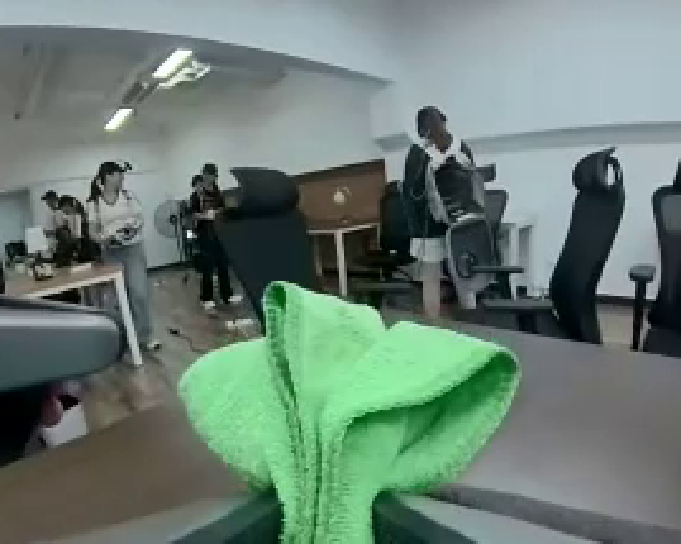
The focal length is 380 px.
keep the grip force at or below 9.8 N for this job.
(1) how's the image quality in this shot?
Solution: a bit soft and blurry, with wide-angle distortion
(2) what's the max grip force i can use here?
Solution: the grip force limit is 9.8 N.
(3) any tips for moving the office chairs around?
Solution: push them gently and watch for people nearby
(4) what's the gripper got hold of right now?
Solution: it's holding a bright green cloth.
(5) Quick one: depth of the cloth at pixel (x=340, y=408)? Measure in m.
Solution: 0.09
